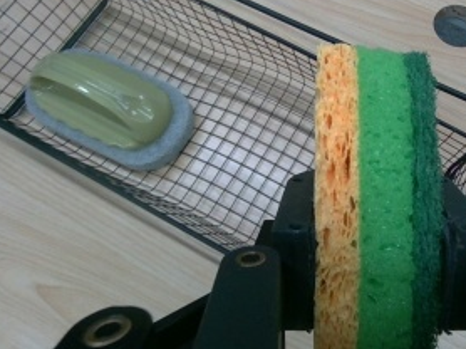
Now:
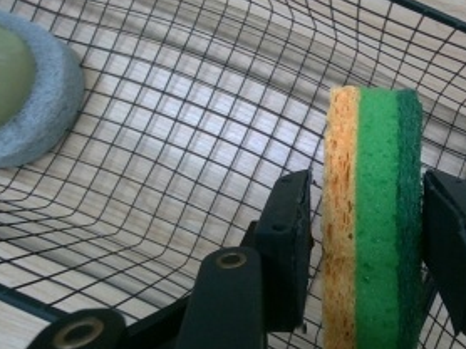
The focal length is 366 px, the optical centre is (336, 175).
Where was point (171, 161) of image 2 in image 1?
[244, 177]
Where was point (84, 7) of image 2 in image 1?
[199, 78]
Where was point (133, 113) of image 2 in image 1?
[222, 144]
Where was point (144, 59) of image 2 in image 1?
[233, 112]
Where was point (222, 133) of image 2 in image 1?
[278, 162]
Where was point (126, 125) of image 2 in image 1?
[217, 151]
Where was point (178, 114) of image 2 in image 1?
[251, 148]
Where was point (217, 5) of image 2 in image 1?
[281, 84]
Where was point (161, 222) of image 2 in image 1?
[234, 214]
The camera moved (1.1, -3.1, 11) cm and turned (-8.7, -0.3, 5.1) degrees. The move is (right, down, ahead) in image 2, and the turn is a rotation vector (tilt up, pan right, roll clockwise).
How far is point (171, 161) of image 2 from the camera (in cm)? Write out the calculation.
Same point in image 1: (244, 177)
Lens distortion: small
Corrected for the turn = (244, 177) rotated by (8.7, 0.3, -5.1) degrees = (243, 129)
Parallax in x = 243 - 171 = 72 px
Pixels from centre = 243 - 336 = -93 px
Depth = (focal length * move right - pixels from centre * move ahead) / parallax = (366 * 1.1 - (-93) * 11) / 72 = (402.6 - (-1023)) / 72 = 1425.6 / 72 = 19.8 cm
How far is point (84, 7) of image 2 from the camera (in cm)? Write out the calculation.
Same point in image 1: (199, 78)
Lens distortion: small
Corrected for the turn = (199, 78) rotated by (8.7, 0.3, -5.1) degrees = (183, 29)
Parallax in x = 183 - 84 = 99 px
Pixels from centre = 183 - 336 = -153 px
Depth = (focal length * move right - pixels from centre * move ahead) / parallax = (366 * 1.1 - (-153) * 11) / 99 = (402.6 - (-1683)) / 99 = 2085.6 / 99 = 21.1 cm
